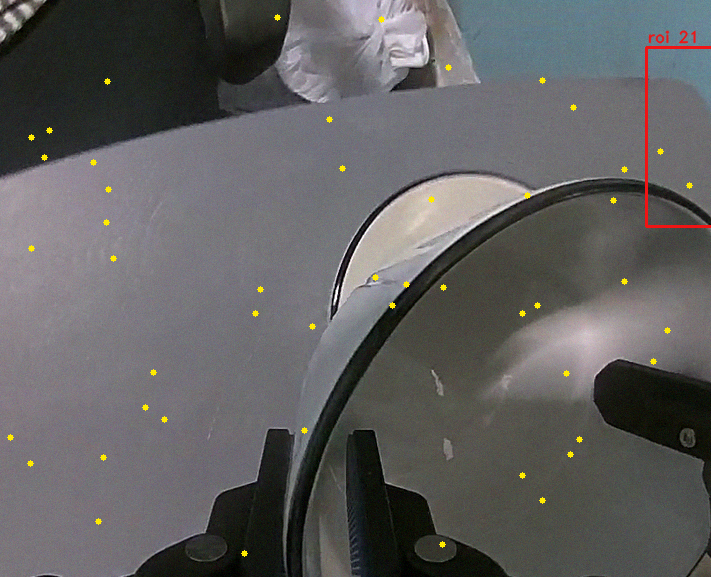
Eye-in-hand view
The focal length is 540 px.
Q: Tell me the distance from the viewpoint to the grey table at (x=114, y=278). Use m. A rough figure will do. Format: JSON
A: {"answer_m": 0.20}
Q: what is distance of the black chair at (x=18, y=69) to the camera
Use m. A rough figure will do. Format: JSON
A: {"answer_m": 0.40}
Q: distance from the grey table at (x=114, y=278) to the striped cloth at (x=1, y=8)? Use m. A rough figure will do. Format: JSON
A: {"answer_m": 0.40}
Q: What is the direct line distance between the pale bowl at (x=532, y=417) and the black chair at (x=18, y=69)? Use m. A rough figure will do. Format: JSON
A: {"answer_m": 0.51}
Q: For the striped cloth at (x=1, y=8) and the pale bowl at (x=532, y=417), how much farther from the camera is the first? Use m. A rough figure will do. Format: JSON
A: {"answer_m": 0.24}
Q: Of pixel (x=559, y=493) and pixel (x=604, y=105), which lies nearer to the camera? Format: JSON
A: {"answer": "pixel (x=559, y=493)"}
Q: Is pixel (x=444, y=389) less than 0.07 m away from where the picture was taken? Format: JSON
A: {"answer": false}
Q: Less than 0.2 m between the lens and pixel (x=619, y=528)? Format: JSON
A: {"answer": true}
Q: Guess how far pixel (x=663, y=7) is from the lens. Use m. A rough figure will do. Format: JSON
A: {"answer_m": 0.30}
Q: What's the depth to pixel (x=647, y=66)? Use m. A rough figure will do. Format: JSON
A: {"answer_m": 0.34}
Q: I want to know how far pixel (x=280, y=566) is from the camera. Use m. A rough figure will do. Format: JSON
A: {"answer_m": 0.08}
